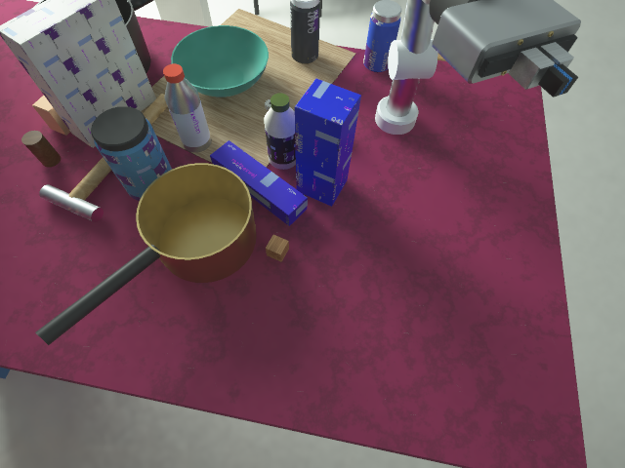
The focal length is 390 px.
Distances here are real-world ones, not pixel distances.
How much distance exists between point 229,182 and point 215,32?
0.41 metres

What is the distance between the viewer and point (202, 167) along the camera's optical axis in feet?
2.08

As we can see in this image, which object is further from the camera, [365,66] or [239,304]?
[365,66]

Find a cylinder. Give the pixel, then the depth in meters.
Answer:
(41,148), 0.698 meters

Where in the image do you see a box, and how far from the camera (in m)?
(324, 139), 0.570 m

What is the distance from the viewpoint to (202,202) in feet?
2.31

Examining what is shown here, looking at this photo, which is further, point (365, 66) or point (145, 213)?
point (365, 66)

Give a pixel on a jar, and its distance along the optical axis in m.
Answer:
(382, 34), 0.795 m

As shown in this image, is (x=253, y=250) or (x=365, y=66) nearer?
(x=253, y=250)

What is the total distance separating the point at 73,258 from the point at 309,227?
0.39 meters

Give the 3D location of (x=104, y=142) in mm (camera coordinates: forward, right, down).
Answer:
(575, -303, -133)

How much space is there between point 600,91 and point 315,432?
8.128ft

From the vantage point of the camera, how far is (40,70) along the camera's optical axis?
1.978ft

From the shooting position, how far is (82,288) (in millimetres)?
626

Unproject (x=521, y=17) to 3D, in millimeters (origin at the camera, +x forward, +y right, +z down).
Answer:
(339, 180, -187)

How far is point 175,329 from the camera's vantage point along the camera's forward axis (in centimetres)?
59.8

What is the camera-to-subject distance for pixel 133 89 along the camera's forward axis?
29.92 inches

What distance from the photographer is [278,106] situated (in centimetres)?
62.5

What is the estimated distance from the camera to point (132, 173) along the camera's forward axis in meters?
0.63

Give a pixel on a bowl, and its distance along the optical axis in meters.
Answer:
(222,59), 0.874 meters

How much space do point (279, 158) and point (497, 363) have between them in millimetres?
487
